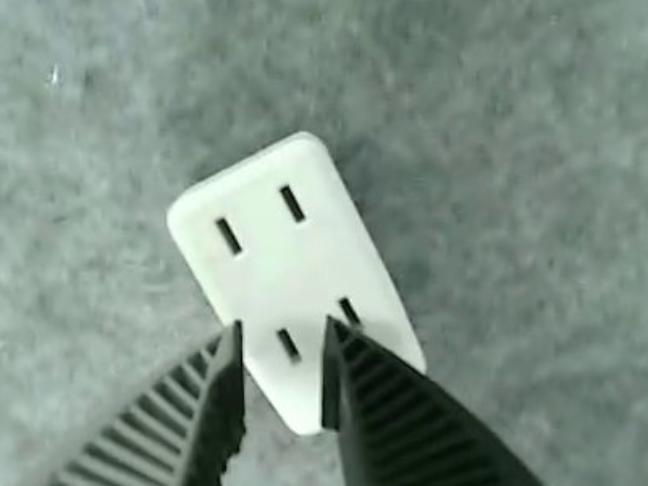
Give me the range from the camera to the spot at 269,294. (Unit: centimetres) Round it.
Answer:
Close to 12 centimetres.
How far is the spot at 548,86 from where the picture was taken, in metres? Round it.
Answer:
Around 0.13 metres.
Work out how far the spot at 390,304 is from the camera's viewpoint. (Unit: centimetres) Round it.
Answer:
12 centimetres, roughly.
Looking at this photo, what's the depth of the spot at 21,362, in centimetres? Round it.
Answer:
I'd say 14 centimetres.
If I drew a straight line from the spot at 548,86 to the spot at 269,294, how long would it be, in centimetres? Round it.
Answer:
6 centimetres
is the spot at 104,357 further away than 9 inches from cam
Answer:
no
